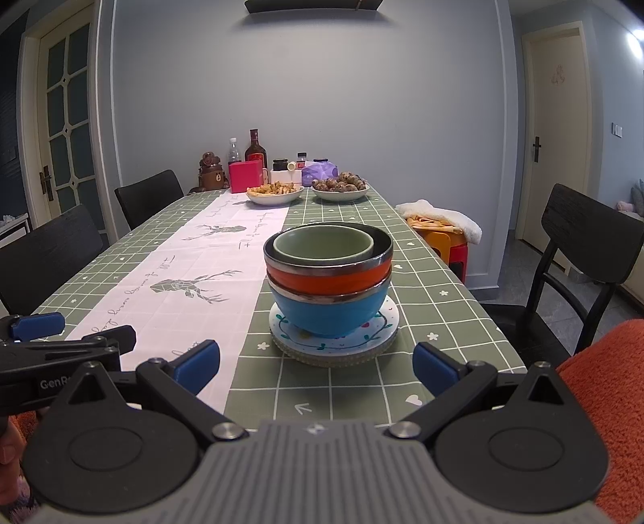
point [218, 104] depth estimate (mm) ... 1194
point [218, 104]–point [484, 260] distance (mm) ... 1663
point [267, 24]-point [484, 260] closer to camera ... point [267, 24]
